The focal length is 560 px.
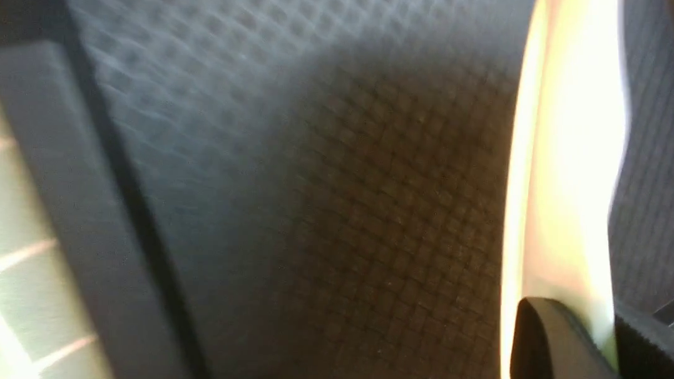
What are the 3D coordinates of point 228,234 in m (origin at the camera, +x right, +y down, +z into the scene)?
(-0.046, 0.019, 0.238)

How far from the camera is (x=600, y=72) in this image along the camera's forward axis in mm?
106

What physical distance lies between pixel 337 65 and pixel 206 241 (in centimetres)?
9.9

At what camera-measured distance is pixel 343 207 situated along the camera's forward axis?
0.263 m

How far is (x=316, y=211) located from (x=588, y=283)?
0.539ft

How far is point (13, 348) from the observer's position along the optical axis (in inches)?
8.08

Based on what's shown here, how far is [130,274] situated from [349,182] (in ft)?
0.344

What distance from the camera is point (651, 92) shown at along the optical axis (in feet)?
1.178

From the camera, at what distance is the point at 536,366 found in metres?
0.099

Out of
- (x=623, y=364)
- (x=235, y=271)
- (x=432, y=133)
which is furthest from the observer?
(x=432, y=133)

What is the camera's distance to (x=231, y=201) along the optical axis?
0.238m

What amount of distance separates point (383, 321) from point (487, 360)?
68 mm

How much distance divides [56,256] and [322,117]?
0.399ft

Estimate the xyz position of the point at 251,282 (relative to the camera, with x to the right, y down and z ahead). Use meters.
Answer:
(-0.036, 0.040, 0.243)

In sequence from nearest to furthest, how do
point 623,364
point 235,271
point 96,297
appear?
point 623,364
point 96,297
point 235,271

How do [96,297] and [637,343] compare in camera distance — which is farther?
[96,297]

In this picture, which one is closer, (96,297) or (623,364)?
(623,364)

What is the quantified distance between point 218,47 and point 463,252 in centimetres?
15.7

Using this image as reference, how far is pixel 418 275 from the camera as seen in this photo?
27.9 centimetres

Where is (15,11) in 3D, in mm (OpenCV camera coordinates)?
(-110, -61, 197)

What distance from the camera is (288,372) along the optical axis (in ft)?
0.811

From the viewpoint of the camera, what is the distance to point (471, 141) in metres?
0.299
